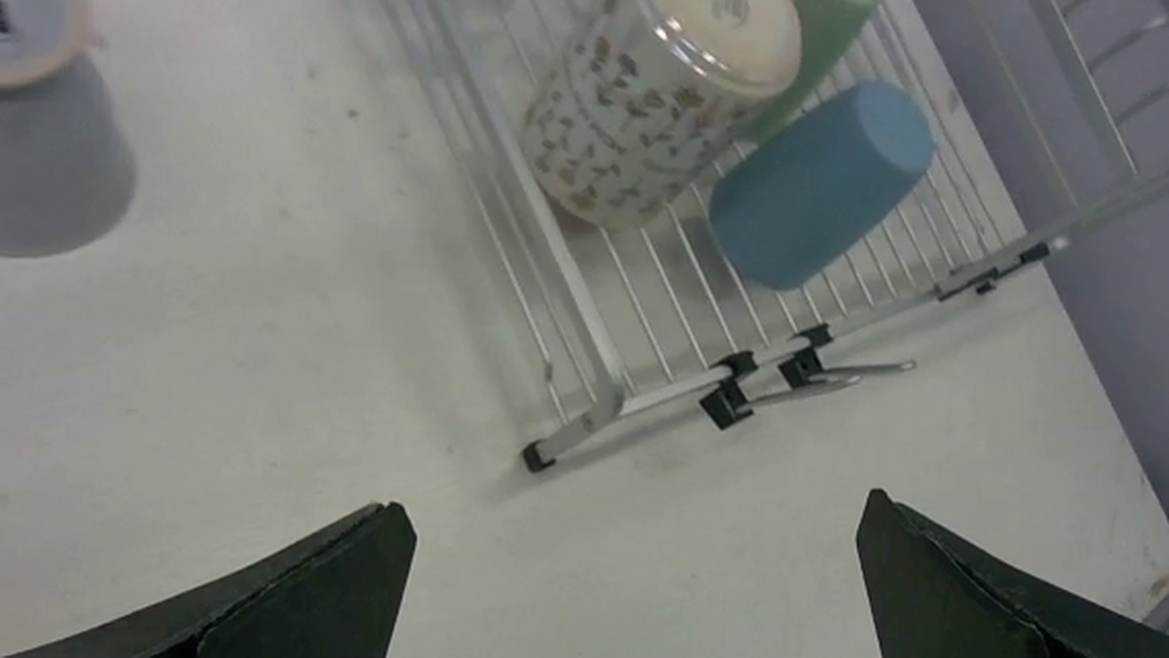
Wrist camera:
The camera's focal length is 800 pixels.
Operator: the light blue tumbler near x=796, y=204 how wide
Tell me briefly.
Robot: 67 mm
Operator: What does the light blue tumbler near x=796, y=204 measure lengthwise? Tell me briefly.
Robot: 122 mm or so.
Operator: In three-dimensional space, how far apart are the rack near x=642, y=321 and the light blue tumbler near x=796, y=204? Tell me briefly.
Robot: Best guess: 109 mm.
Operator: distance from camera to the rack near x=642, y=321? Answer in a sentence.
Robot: That's 460 mm.
